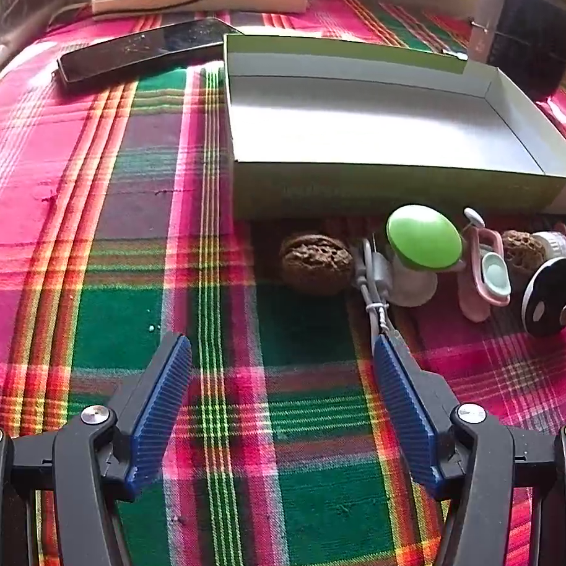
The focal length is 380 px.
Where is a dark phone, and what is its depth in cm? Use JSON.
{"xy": [152, 50], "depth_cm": 27.0}
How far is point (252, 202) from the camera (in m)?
0.17
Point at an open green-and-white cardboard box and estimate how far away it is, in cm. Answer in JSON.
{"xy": [405, 186], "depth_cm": 17.6}
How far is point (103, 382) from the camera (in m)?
0.12
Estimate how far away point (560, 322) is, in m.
0.15
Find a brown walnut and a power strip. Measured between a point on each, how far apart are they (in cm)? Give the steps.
Brown walnut: at (317, 262), depth ~ 14.3 cm
Power strip: at (262, 0), depth ~ 37.8 cm
Offset in the image plane ~ 28.8 cm
Depth offset = 37.8 - 14.3 = 23.5 cm
Straight-line distance = sqrt(offset in the image plane**2 + depth offset**2) = sqrt(28.8**2 + 23.5**2) = 37.2 cm
